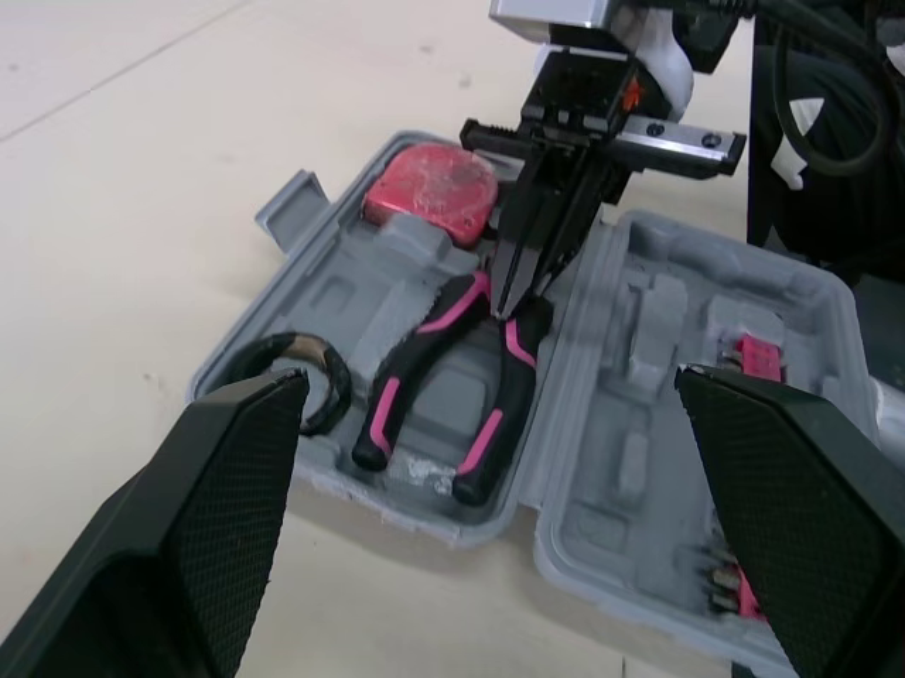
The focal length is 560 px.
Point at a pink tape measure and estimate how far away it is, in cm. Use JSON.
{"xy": [431, 189], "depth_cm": 27.7}
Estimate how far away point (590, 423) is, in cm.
21.4
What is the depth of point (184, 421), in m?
0.07
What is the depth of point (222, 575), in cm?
6.6
